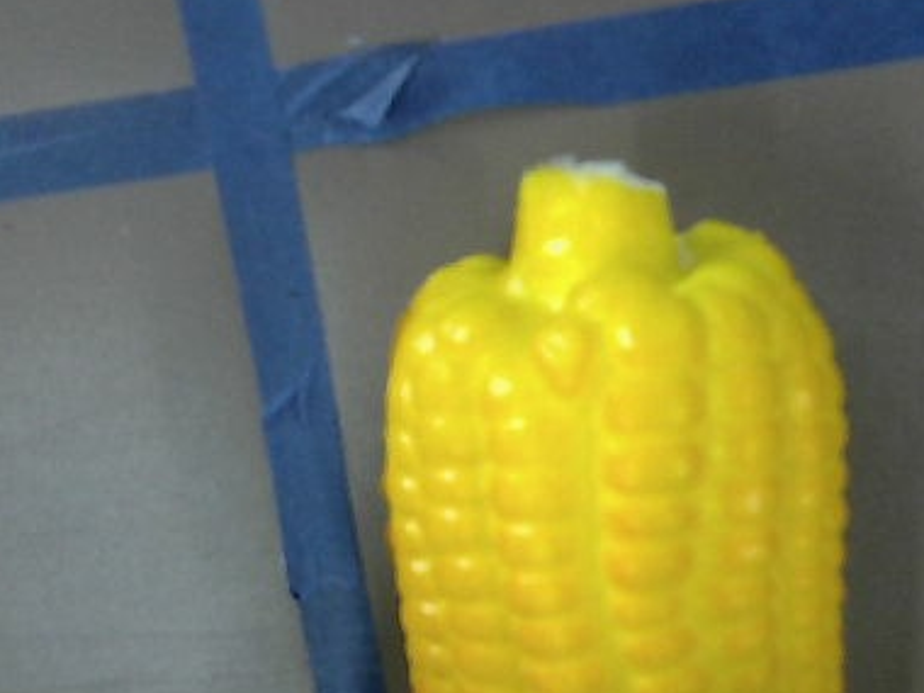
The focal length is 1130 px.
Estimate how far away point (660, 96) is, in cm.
13.8
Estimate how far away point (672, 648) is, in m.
0.107
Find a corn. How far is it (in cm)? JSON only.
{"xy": [616, 485], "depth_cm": 10.3}
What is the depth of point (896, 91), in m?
0.137
